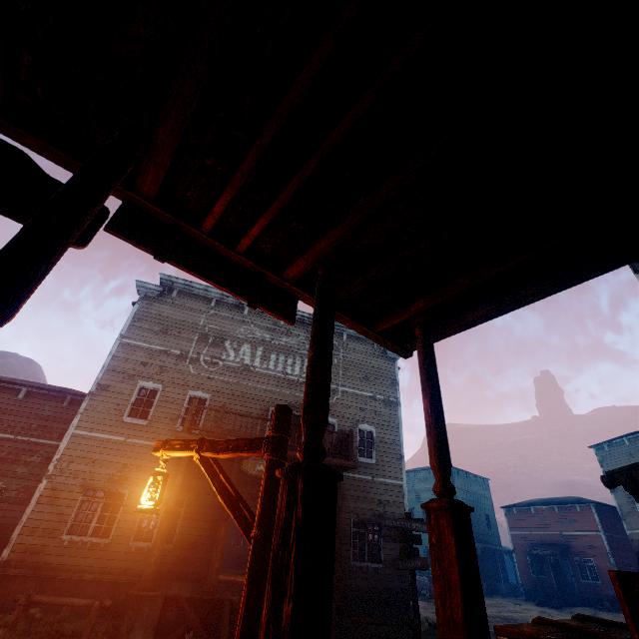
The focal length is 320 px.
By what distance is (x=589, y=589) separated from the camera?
24.7 m

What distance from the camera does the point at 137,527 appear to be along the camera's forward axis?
11.0 meters

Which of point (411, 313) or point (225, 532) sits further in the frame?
point (225, 532)

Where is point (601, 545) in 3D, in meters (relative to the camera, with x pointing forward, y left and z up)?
(24.91, -21.99, -17.63)

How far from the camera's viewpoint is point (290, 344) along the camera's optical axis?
16.8 meters

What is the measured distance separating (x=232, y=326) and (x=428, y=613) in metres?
17.8

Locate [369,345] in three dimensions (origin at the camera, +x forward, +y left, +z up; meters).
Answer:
(18.58, -2.93, -1.54)

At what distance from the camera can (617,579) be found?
1.41m

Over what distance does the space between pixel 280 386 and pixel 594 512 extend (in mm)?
29181

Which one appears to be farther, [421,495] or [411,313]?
[421,495]

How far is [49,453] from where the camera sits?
531 inches

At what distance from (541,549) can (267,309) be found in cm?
3566

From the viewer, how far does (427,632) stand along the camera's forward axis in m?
12.0

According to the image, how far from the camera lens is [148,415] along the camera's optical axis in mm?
13461

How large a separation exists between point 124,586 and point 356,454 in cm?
949

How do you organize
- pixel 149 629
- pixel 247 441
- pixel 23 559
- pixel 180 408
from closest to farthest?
1. pixel 247 441
2. pixel 149 629
3. pixel 23 559
4. pixel 180 408

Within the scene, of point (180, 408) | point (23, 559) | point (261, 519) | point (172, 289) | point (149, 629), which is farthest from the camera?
point (172, 289)

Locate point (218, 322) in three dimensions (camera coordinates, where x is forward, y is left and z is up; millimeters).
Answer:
(16141, 5120, -177)

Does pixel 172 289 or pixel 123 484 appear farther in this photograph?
pixel 172 289

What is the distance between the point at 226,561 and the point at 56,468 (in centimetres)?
1200

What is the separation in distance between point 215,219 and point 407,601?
626 inches

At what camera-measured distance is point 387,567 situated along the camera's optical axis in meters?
12.8

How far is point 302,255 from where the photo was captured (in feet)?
11.0
